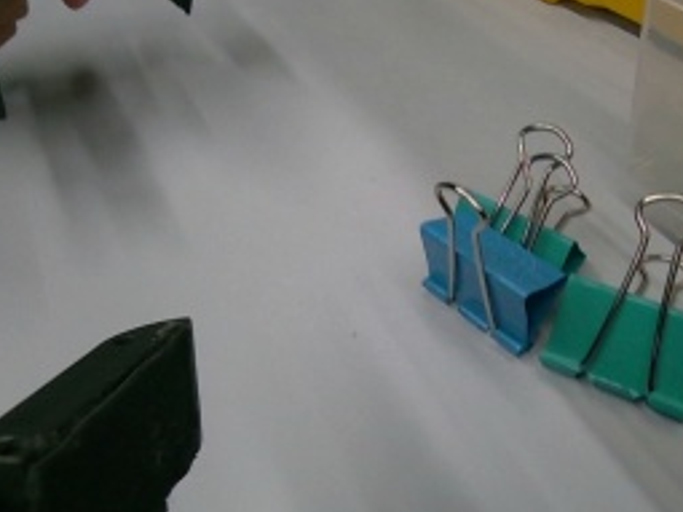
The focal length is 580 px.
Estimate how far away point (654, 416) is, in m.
0.158
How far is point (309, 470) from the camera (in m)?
0.163
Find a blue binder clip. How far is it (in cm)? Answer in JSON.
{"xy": [491, 277], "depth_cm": 16.4}
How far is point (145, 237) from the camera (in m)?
0.231
